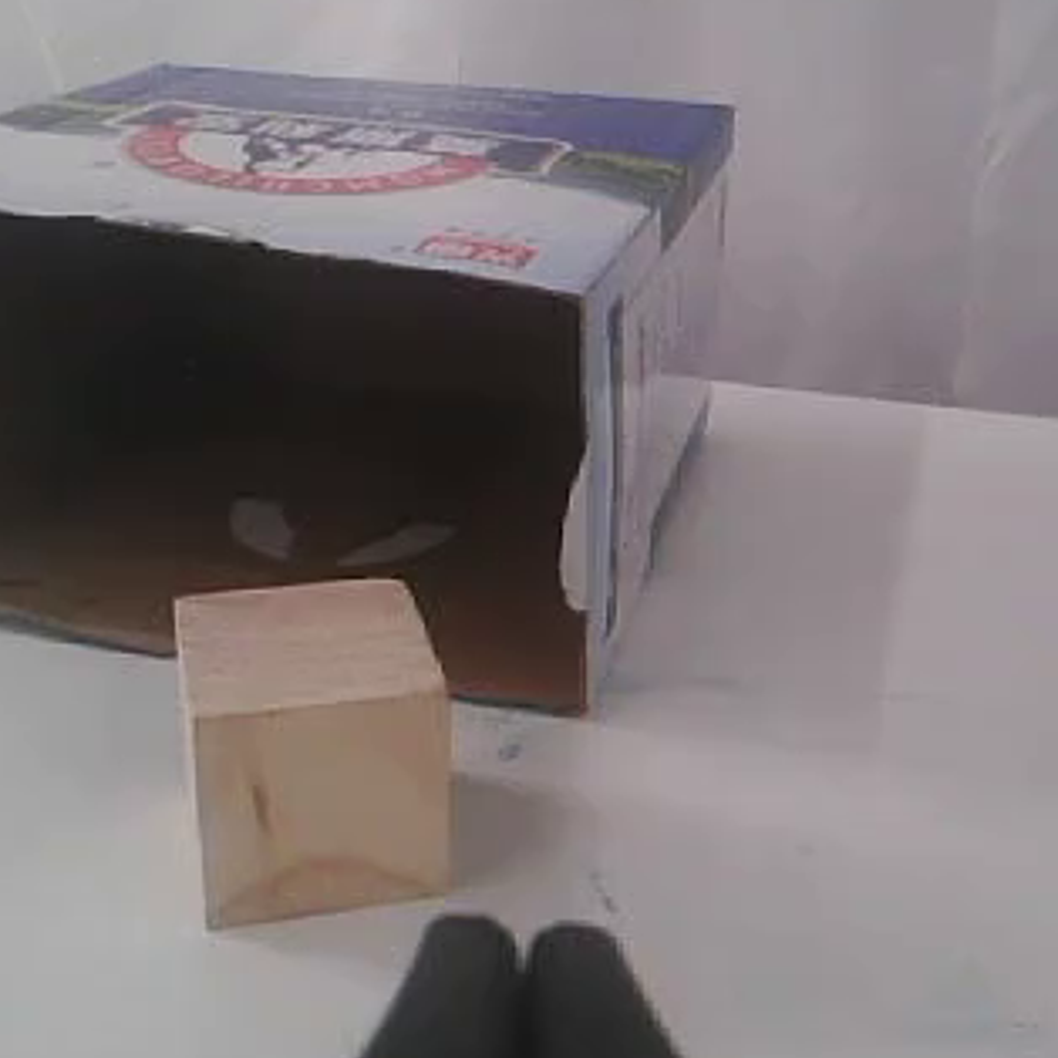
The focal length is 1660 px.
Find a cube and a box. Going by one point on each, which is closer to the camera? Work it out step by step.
Cube: at (311, 685), depth ≈ 38.9 cm
Box: at (193, 331), depth ≈ 69.7 cm
Comparison: 38.9 < 69.7
Closer to the camera: cube
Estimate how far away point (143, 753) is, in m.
0.47
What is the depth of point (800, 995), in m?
0.39
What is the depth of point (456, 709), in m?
0.49
